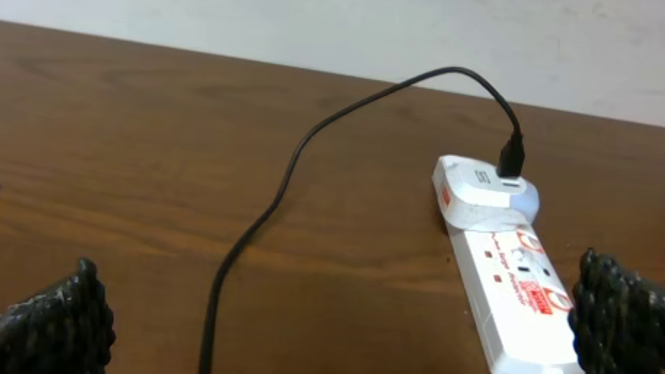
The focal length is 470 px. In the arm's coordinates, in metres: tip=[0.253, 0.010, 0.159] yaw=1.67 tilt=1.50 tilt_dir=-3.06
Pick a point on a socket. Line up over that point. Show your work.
Socket: pixel (520, 296)
Spot straight below the gripper: below the picture
Gap right in the picture ~ 0.137 m
Gap up in the picture ~ 0.146 m
Picture right, in the arm's axes = (cos(yaw), sin(yaw)) = (cos(1.67), sin(1.67)) = (-0.099, 0.995)
Picture up, in the arm's axes = (-sin(yaw), cos(yaw)) = (-0.995, -0.099)
Move = gap right * picture right + gap up * picture up = 0.137 * (-0.099, 0.995) + 0.146 * (-0.995, -0.099) = (-0.159, 0.122) m
New position = tip + move = (0.253, 0.010) + (-0.159, 0.122) = (0.094, 0.132) m
Distance to move = sqrt((-0.159)**2 + 0.122**2) = 0.200 m
Lined up to begin with (within 0.02 m)? 0.200 >= 0.02, so no
